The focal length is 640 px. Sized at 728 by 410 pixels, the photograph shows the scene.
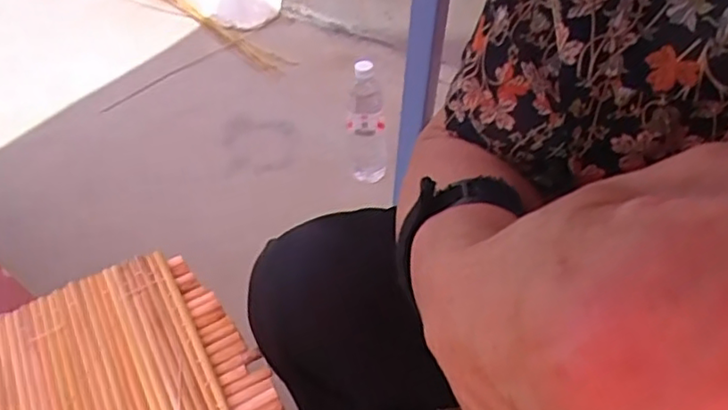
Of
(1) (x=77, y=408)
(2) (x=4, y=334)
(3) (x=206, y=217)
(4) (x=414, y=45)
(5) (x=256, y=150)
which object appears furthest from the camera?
(5) (x=256, y=150)

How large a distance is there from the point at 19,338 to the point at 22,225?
782 mm

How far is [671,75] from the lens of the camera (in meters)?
0.23

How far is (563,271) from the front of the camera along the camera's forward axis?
84 millimetres

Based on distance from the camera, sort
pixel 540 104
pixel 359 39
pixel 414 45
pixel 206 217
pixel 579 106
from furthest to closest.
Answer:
pixel 359 39, pixel 206 217, pixel 414 45, pixel 540 104, pixel 579 106

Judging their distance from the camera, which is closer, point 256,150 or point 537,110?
point 537,110

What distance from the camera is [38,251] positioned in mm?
1130

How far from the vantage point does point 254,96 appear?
57.38 inches

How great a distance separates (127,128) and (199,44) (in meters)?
0.34

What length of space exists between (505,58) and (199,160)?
3.430 feet

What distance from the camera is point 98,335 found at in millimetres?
454

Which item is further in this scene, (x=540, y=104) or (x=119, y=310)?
(x=119, y=310)

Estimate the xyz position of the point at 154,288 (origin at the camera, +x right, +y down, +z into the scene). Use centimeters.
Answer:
(-15.9, 6.3, 48.4)

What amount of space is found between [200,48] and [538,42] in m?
1.40

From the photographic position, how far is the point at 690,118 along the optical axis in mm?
245

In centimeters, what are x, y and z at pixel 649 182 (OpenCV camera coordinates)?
(4.9, -0.4, 11.0)

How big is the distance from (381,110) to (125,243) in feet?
1.72

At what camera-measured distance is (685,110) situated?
0.24m

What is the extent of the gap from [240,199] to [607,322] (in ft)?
3.75

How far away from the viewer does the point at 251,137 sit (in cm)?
135.4

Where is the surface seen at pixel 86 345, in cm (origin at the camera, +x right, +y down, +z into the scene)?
(-19.6, 9.9, 44.9)

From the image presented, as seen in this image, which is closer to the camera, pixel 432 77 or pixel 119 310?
pixel 119 310

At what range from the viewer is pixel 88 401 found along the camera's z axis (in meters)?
0.42
